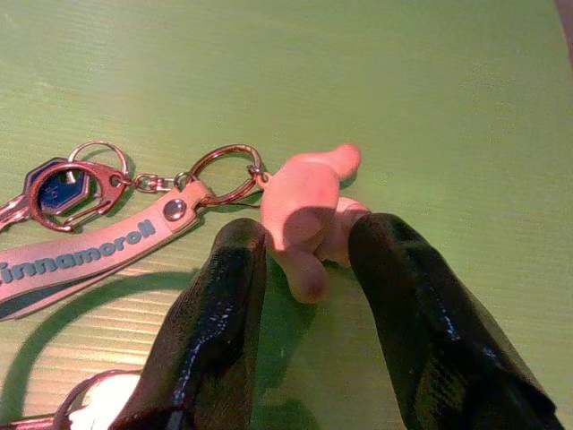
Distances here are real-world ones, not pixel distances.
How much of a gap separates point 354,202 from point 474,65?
11.2 centimetres

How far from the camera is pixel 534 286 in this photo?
0.13m

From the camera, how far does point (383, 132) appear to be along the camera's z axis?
0.15 m

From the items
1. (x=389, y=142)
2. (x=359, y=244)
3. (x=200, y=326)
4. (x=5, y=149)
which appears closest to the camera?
(x=200, y=326)

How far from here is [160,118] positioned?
13.4 cm

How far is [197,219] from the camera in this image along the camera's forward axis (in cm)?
12.0

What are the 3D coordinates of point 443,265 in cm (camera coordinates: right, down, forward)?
(3.1, 1.1, 7.2)

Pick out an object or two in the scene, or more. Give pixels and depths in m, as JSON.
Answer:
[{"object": "keys", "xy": [85, 192], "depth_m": 0.117}, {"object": "pale pink charm", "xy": [304, 210], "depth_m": 0.113}]

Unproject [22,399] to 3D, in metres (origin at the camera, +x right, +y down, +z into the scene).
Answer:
(-0.069, 0.049, 0.095)

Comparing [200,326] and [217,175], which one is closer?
[200,326]

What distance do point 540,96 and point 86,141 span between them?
0.20 metres

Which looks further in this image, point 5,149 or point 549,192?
point 549,192

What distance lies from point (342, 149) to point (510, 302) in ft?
0.27

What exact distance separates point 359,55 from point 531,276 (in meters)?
0.12

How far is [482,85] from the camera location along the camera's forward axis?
0.570 feet

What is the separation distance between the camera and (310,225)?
11.3 centimetres

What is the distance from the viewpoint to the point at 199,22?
0.516 feet

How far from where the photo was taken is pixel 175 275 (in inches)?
4.44
